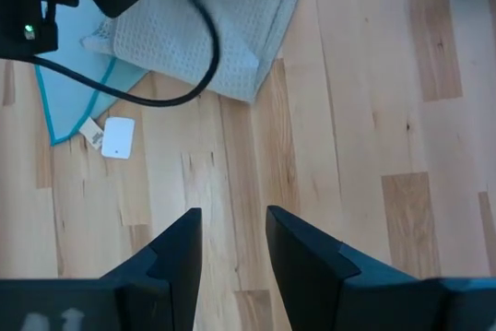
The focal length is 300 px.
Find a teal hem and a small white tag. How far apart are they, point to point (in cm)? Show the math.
Teal hem: pixel (55, 141), depth ≈ 38.4 cm
Small white tag: pixel (119, 128), depth ≈ 37.1 cm
Offset in the image plane ≈ 8.7 cm
Depth offset = 38.4 − 37.1 = 1.3 cm
Distance = √(offset in the image plane² + depth offset²) = √(8.7² + 1.3²) = 8.8 cm
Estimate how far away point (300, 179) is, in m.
0.334
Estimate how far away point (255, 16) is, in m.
0.350
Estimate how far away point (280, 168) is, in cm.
33.8
